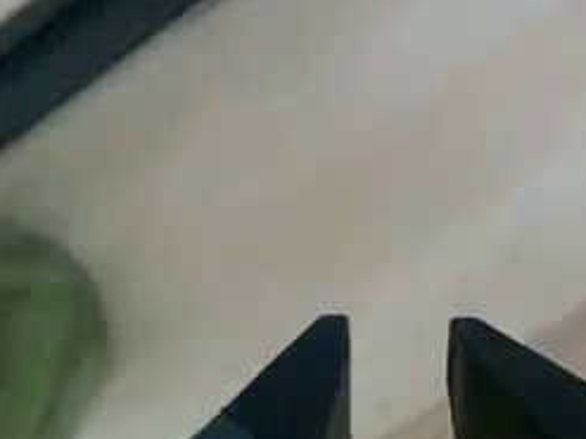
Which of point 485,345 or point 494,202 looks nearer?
point 485,345

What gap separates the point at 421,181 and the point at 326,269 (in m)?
0.03

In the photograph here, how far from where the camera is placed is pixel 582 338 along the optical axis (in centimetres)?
20.3

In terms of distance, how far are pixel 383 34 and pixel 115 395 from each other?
11.8cm

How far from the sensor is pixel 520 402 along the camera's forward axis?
75 mm

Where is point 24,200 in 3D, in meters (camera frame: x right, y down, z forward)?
(-0.069, -0.005, 0.203)

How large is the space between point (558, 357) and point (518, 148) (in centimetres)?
5.8

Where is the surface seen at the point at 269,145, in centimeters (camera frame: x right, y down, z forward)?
(-0.6, -1.9, 19.9)

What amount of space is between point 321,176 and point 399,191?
0.068 ft

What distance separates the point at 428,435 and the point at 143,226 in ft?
0.31

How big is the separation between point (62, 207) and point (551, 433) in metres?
0.16

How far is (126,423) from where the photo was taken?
209 mm

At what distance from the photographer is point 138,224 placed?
0.665ft

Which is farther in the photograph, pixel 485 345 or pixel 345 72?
pixel 345 72

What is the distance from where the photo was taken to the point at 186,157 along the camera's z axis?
0.657ft

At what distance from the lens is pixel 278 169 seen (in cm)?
20.0

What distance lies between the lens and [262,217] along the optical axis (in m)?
0.20

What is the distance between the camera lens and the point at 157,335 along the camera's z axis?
0.676 ft

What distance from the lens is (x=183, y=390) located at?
20.8 centimetres

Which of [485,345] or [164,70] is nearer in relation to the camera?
[485,345]

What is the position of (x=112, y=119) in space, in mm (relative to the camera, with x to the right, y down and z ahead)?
(-46, -25, 200)
